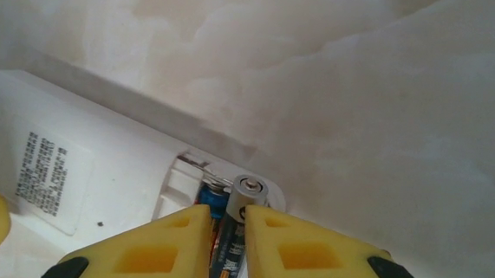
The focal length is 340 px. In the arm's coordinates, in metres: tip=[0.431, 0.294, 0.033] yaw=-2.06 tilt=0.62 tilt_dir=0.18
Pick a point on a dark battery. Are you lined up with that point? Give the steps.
Dark battery: pixel (233, 246)
Going straight down, the gripper lands at: (231, 219)
Gap right in the picture ≈ 0.001 m
Gap up in the picture ≈ -0.008 m
Picture right, in the arm's axes = (cos(yaw), sin(yaw)) = (cos(-2.06), sin(-2.06)) = (-0.470, -0.883)
Picture up, in the arm's axes = (-sin(yaw), cos(yaw)) = (0.883, -0.470)
Move = gap right × picture right + gap up × picture up = 0.001 × (-0.470, -0.883) + (-0.008) × (0.883, -0.470) = (-0.008, 0.003) m
Target = tip + move = (0.431, 0.294) + (-0.008, 0.003) = (0.423, 0.297) m
Length of the move = √((-0.008)² + 0.003²) = 0.009 m
Lined up (within 0.02 m)? 0.009 < 0.02, so yes
